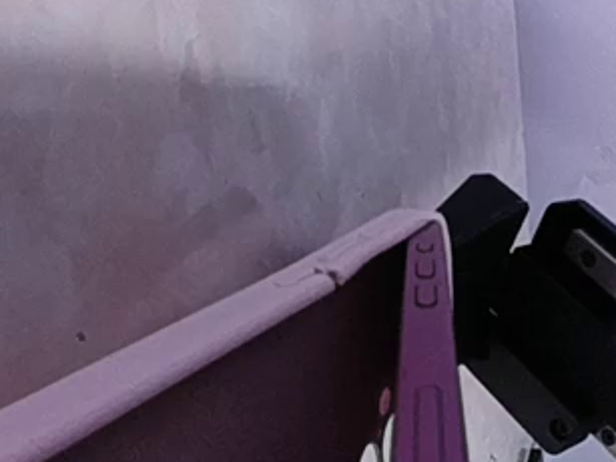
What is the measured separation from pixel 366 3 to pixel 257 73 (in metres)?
0.092

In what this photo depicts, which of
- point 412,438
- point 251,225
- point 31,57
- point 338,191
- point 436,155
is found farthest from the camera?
point 436,155

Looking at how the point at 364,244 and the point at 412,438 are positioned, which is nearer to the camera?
the point at 412,438

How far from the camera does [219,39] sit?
0.532ft

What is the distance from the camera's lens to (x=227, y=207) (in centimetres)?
16.4

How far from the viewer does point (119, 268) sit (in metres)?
0.129

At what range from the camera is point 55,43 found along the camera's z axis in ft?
0.371

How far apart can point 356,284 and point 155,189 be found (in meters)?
0.044

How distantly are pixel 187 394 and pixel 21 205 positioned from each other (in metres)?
0.040

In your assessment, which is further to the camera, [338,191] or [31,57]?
[338,191]

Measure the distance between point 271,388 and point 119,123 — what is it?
0.184 feet

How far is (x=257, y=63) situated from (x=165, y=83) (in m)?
0.042

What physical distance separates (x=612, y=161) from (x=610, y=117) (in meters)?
0.046

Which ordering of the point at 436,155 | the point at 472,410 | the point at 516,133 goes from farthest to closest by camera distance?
the point at 516,133
the point at 472,410
the point at 436,155

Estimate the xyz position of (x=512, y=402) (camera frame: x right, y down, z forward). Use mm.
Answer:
(67, 57, 223)

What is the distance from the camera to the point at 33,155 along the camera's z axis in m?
0.109

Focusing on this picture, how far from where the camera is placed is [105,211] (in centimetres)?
12.6

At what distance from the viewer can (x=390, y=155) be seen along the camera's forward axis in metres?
0.276

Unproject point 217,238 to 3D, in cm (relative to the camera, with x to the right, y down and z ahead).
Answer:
(-2.1, 0.2, 16.1)

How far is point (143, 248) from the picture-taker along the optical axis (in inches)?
5.34

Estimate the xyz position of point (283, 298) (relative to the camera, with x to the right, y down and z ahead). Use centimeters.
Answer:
(-0.4, 1.1, 11.2)

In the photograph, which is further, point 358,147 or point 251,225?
point 358,147

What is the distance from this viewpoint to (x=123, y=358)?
93 mm
